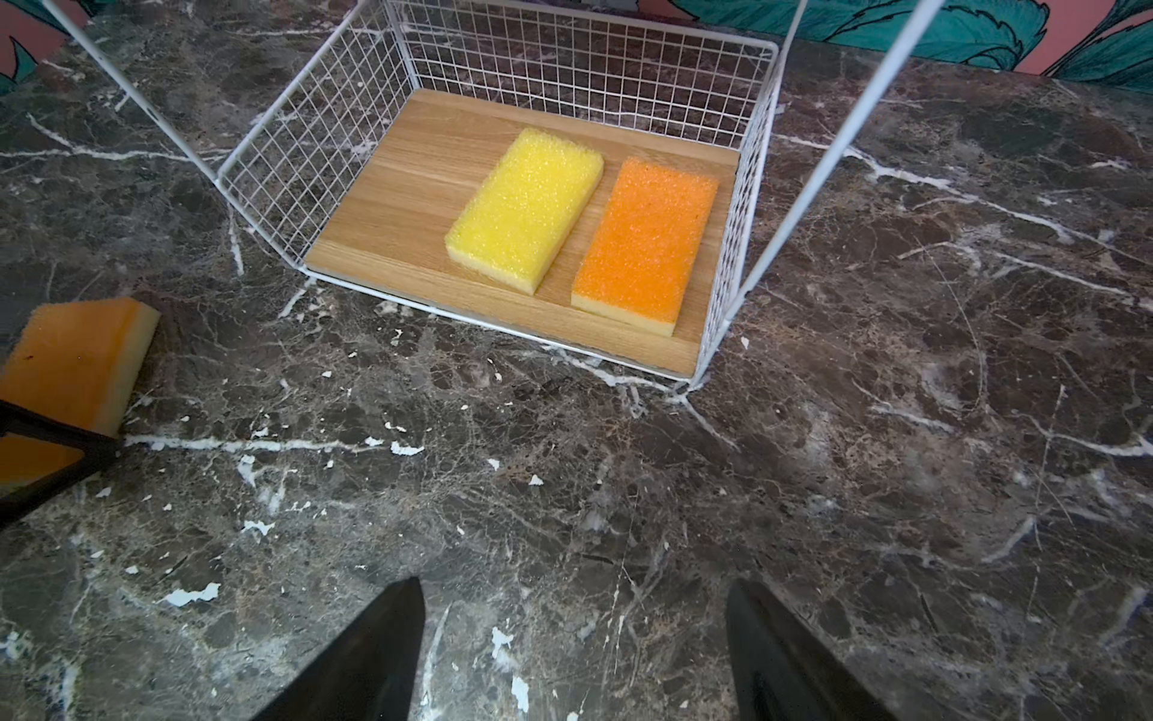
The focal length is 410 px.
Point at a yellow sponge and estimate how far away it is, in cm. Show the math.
Position in the image: (523, 208)
Edge pixels: (484, 181), (570, 232)
Apparent size = √((570 − 484)² + (232 − 181)²) = 100 px
Actual size ≈ 7.3 cm
Depth = focal length × actual size / apparent size = 410 × 7.3 / 100 = 29.9 cm
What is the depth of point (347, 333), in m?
0.290
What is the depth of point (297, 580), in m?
0.232
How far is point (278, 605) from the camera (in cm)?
22.7
